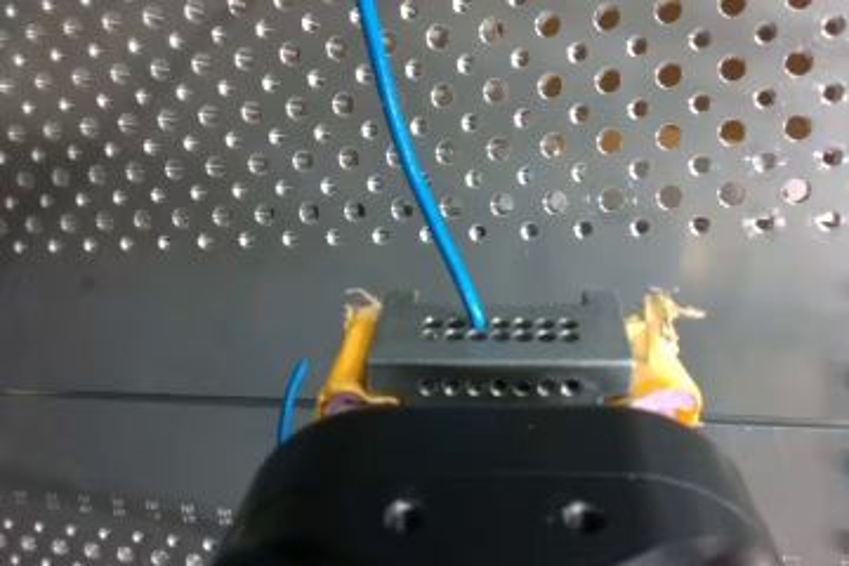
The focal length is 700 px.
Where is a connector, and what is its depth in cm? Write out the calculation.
Location: (491, 366)
Endpoints: (373, 349), (628, 349)
Span in the image = 628 - 373 = 255 px
Physical span ≈ 4.1 cm
Distance from the camera = focal length × physical span / span in the image = 700 × 4.1 / 255 = 11.3 cm
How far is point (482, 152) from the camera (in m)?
0.26
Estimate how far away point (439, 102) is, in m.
0.26
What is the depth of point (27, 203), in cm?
31.8
